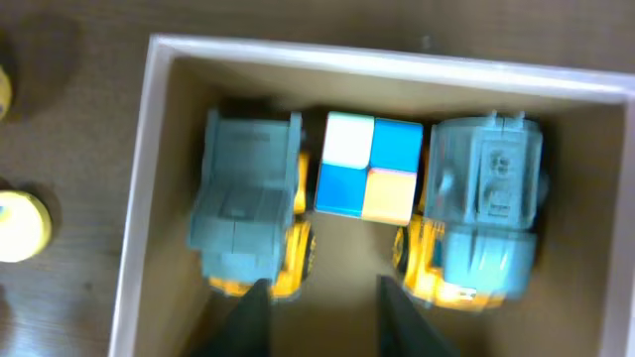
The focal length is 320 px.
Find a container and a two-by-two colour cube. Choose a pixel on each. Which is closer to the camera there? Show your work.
Container: at (570, 318), depth ≈ 13.5 cm
Two-by-two colour cube: at (369, 167), depth ≈ 16.9 cm
Compare the depths: 13.5 < 16.9
Closer to the camera: container
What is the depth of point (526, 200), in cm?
14.4
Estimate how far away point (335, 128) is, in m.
0.171
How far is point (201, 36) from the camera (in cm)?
23.4
